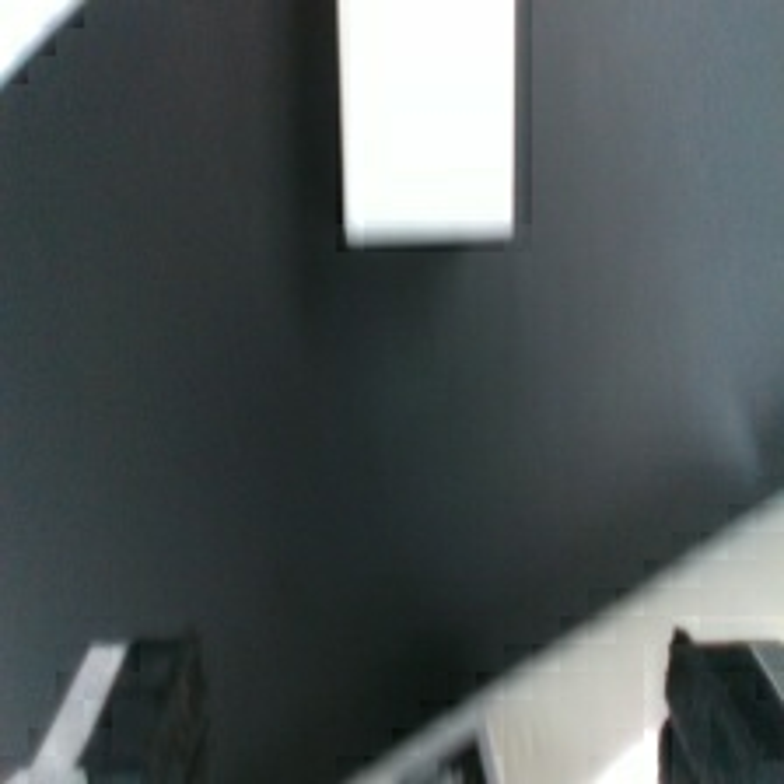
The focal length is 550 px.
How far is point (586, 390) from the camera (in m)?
0.136
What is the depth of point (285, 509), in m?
0.133
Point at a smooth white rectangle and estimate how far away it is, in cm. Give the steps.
Position in the image: (404, 68)
Opposite edges: (341, 122), (512, 122)
Size in the image = 512 - 341 = 171 px
True size ≈ 3.0 cm
Depth = focal length × true size / size in the image = 550 × 3.0 / 171 = 9.6 cm
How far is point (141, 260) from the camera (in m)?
0.125
